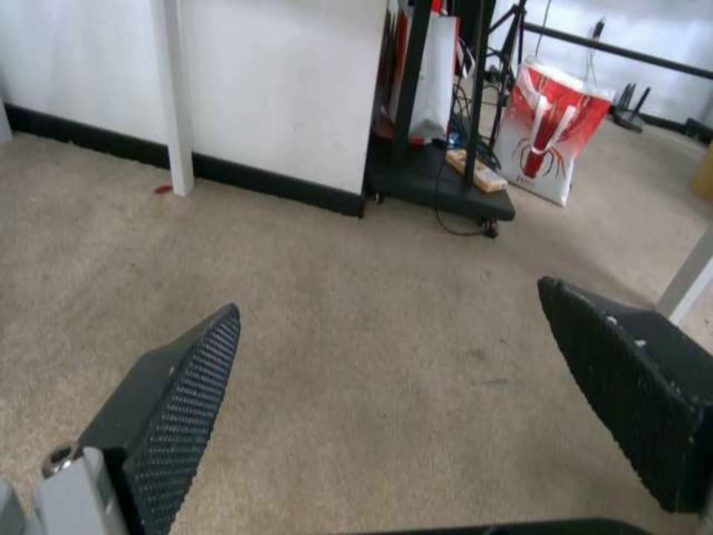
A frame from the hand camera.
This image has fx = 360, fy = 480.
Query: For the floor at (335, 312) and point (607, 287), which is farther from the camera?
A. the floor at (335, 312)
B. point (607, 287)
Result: B. point (607, 287)
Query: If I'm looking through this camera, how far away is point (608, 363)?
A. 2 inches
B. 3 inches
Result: B. 3 inches
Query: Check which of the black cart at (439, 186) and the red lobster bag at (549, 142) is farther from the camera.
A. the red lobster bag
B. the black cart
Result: A. the red lobster bag
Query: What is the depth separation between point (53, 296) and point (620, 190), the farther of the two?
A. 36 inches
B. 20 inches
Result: A. 36 inches
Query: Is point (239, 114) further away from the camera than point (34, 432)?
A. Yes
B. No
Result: A. Yes
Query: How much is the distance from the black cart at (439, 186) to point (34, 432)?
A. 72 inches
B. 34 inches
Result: B. 34 inches
